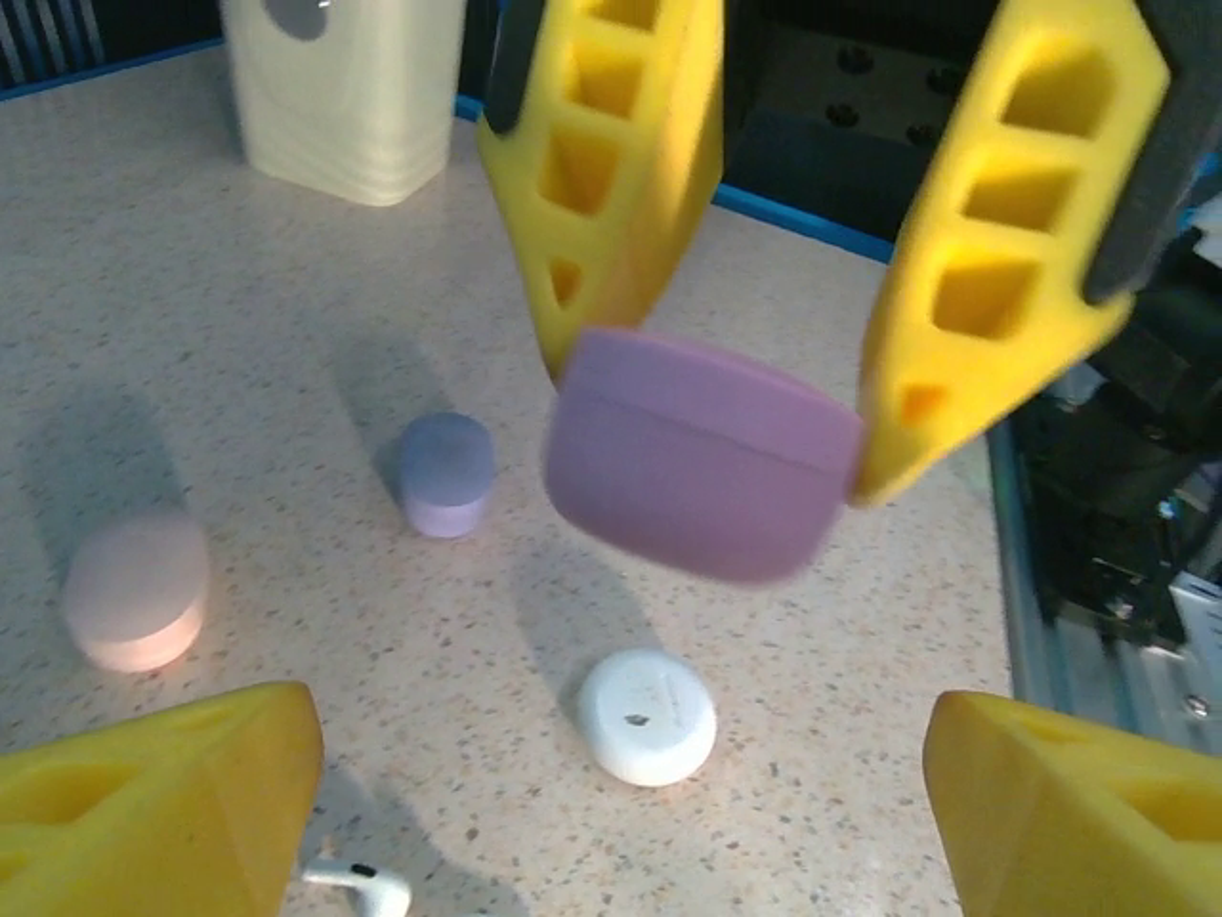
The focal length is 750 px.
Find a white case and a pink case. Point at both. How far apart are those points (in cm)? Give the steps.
White case: pixel (648, 717), depth ~ 25.5 cm
Pink case: pixel (134, 589), depth ~ 24.3 cm
Difference across the image ~ 17.6 cm
Depth difference = 25.5 - 24.3 = 1.2 cm
Straight-line distance = sqrt(difference across the image**2 + depth difference**2) = sqrt(17.6**2 + 1.2**2) = 17.6 cm
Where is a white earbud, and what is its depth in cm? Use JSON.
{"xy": [363, 885], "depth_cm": 20.8}
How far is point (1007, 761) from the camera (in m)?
0.073
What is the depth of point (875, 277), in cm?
59.8
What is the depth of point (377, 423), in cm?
36.0
